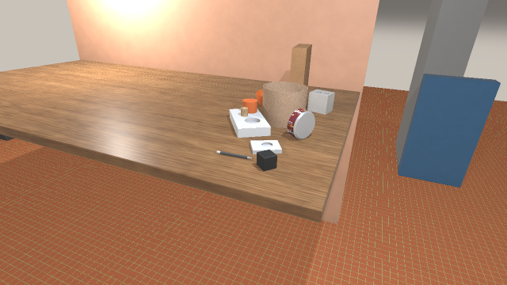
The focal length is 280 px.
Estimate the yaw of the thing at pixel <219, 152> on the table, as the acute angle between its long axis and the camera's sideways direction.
About 19°.

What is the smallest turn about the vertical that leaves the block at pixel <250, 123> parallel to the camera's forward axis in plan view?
About 13°.

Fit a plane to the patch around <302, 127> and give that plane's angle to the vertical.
About 0°.

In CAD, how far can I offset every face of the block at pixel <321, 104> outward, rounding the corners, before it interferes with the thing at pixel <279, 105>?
About 8 centimeters.

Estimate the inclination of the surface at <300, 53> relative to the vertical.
About 0°.

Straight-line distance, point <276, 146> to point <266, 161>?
About 12 centimeters.

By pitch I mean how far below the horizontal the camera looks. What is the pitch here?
About 25°.

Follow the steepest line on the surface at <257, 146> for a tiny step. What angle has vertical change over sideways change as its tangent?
About 1°.

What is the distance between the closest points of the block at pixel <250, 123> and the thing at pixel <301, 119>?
About 5 centimeters.

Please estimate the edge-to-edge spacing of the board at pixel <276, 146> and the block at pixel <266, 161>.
About 4 centimeters.

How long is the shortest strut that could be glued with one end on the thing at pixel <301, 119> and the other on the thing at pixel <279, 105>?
About 5 centimeters.

